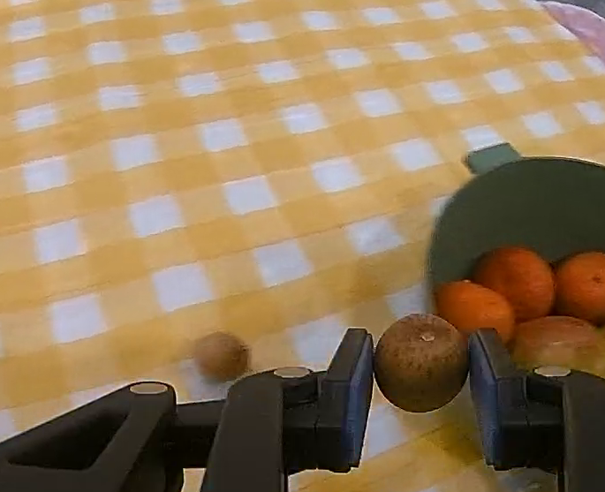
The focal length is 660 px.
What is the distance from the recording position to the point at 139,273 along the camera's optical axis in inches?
14.73

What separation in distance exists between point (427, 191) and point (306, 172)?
8.3cm

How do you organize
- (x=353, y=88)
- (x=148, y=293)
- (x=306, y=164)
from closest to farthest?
(x=148, y=293), (x=306, y=164), (x=353, y=88)

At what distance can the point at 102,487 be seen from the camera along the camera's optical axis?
73 millimetres

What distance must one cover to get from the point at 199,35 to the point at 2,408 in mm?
333

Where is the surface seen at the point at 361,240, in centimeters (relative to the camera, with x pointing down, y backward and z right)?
(-0.3, -40.8, 3.7)

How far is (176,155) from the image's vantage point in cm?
43.3

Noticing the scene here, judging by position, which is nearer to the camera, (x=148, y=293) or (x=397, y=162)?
(x=148, y=293)

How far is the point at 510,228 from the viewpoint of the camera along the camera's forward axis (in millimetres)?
372

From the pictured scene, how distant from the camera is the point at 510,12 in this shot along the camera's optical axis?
0.602 metres

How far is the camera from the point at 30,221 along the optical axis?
0.385 meters

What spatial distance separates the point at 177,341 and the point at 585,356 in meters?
0.211

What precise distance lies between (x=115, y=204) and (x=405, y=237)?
184 mm

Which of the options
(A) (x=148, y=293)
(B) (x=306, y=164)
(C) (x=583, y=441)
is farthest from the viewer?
(B) (x=306, y=164)

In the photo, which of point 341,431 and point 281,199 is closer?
point 341,431

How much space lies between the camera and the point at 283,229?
407mm

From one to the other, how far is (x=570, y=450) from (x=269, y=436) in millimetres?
41

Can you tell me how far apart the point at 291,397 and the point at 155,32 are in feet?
1.506

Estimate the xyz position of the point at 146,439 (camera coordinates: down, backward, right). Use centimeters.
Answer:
(2.8, -9.1, -2.3)

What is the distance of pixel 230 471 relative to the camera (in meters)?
0.080

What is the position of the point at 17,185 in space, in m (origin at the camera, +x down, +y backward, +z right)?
(-0.035, -0.401, -0.188)

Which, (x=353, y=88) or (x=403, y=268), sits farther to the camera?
(x=353, y=88)

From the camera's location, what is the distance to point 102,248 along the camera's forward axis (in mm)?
381
